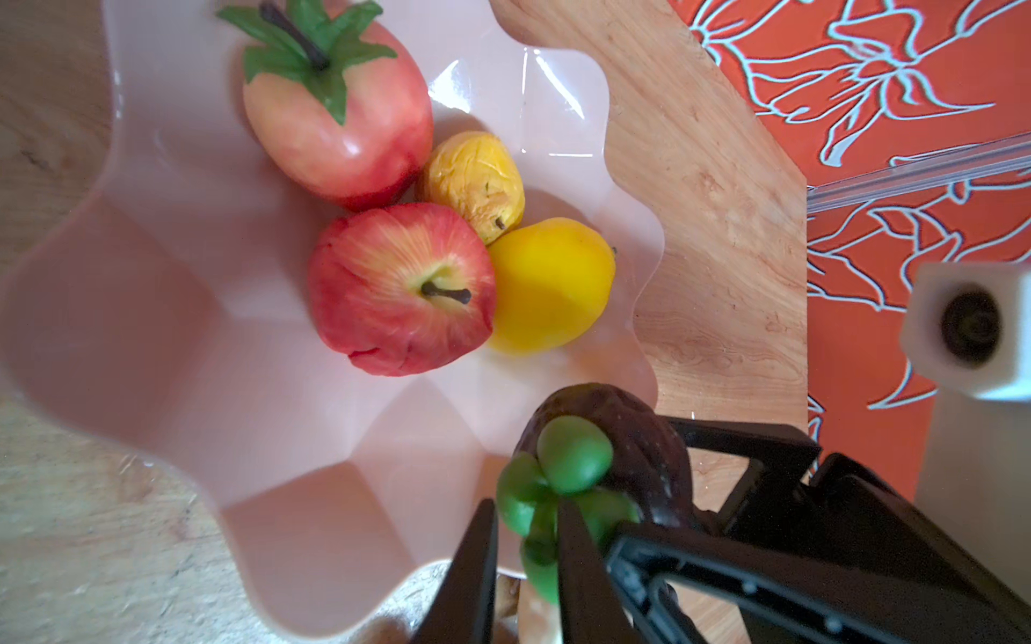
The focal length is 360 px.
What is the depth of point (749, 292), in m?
0.476
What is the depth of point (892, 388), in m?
0.578
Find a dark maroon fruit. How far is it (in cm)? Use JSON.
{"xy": [642, 440], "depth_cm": 11.0}
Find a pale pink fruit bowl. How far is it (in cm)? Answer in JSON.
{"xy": [168, 335], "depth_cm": 10.5}
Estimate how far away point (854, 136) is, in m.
0.549
